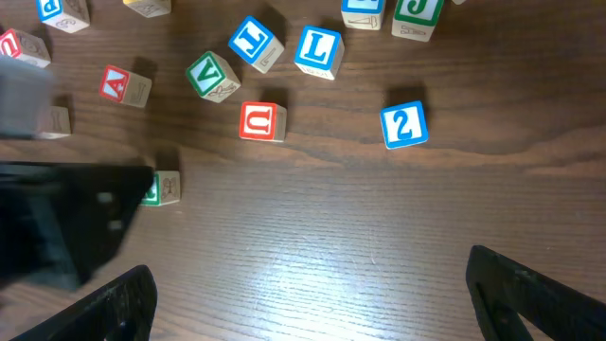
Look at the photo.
Prompt: Judging by the image, how wide do you think the red-lettered wooden block @ [263, 115] is in millimetres? No need to be exact.
Response: 37 mm

Prompt: How far is the red-lettered wooden block @ [263, 115] from me, looking through this camera in millimetres? No need to be exact.
Response: 248 mm

Prompt: Give me the depth of the blue-bordered cube @ [356, 17]. Use millimetres. No need to be exact.
Response: 235 mm

